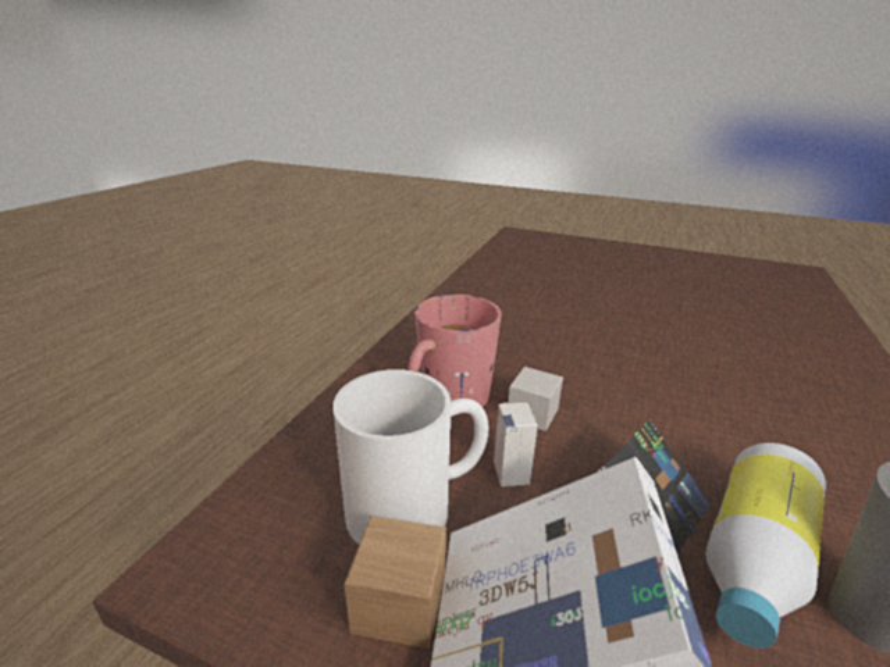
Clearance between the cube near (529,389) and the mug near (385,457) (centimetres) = 9.2cm
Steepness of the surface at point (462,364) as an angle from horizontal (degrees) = 86 degrees
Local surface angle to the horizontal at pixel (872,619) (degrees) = 85 degrees
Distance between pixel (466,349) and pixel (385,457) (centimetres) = 17.2cm
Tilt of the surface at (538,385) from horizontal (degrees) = 1 degree
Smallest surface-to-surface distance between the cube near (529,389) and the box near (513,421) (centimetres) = 5.0cm
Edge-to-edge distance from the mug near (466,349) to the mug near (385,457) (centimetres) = 6.6cm
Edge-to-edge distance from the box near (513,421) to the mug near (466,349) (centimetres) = 6.9cm
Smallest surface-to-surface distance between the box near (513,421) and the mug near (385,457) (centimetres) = 1.4cm
